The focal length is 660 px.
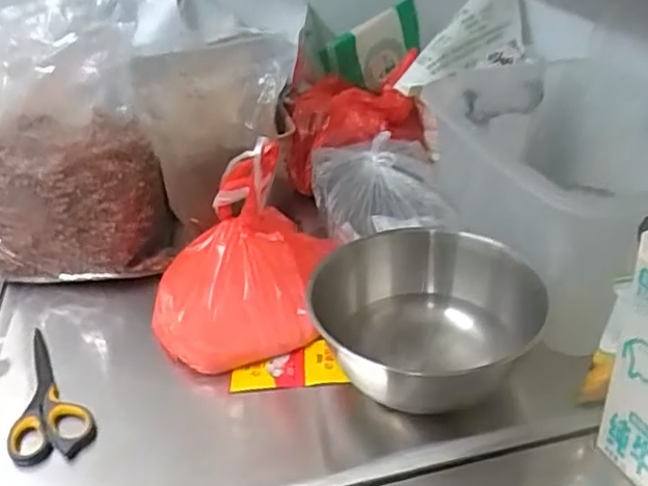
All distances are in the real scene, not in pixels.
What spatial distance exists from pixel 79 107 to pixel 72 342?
29.7cm

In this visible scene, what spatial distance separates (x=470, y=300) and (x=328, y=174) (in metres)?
0.235

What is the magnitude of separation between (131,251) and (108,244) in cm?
3.8

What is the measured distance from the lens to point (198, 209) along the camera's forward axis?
821mm

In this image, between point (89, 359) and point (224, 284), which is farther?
point (89, 359)

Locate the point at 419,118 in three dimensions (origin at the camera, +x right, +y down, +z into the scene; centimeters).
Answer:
(13.3, -17.4, 92.8)

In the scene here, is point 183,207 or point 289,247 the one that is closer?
point 289,247

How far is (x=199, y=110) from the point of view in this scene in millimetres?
807

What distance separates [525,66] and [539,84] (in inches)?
1.44

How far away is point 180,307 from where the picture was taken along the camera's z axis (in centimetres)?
70.3

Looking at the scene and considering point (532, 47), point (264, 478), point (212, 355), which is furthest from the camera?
point (532, 47)

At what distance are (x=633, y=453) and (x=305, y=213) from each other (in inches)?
20.62

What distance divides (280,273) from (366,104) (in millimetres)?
346

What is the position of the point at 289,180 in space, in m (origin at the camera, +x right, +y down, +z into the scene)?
(-0.049, -0.088, 0.930)

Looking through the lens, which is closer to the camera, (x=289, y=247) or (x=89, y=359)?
(x=289, y=247)

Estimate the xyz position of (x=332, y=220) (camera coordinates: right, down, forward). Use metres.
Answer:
(0.010, -0.026, 0.760)

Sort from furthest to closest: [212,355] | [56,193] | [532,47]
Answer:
[532,47], [56,193], [212,355]

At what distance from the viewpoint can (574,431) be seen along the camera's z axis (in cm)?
57.3

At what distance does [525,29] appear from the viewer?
3.041 feet

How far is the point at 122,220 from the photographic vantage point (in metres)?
0.790

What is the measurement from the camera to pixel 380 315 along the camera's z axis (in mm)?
675

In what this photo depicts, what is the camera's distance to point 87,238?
30.99 inches

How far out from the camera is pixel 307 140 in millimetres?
928
